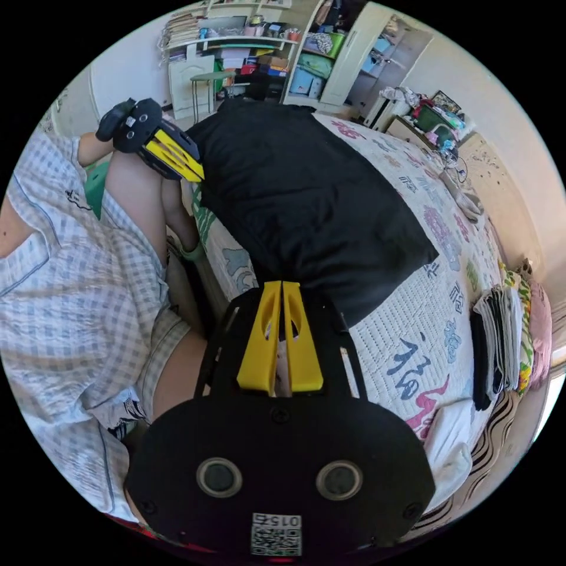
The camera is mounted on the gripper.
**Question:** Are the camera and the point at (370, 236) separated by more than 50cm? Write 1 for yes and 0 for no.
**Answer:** 0

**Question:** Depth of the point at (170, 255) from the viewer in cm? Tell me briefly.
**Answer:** It's 49.8cm away.

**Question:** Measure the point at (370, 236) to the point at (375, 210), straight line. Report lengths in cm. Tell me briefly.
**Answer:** Best guess: 6.8cm.

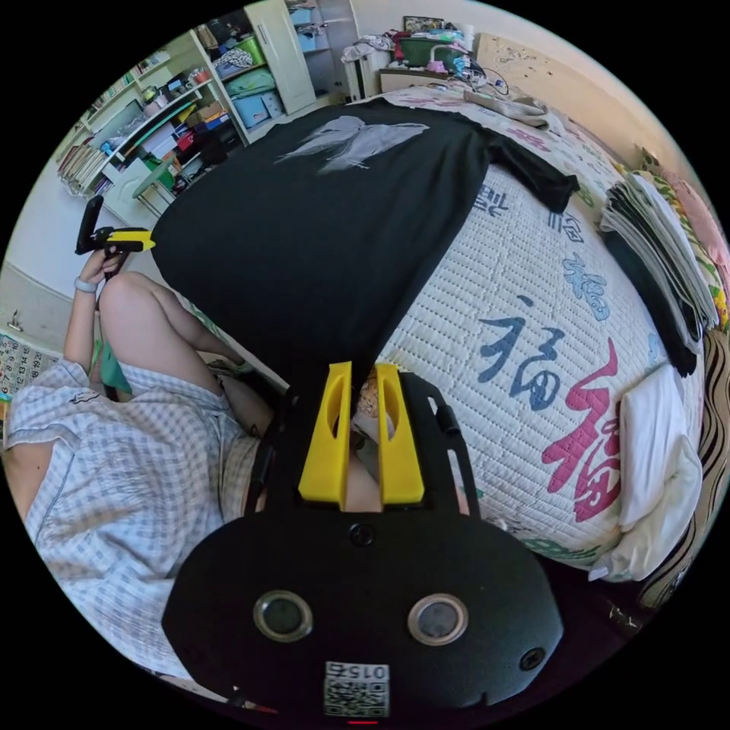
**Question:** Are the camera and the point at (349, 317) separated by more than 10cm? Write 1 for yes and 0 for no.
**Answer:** 1

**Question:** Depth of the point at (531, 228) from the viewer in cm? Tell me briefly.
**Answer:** It's 18.2cm away.

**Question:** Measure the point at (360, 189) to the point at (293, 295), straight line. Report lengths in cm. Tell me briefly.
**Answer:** Best guess: 16.8cm.

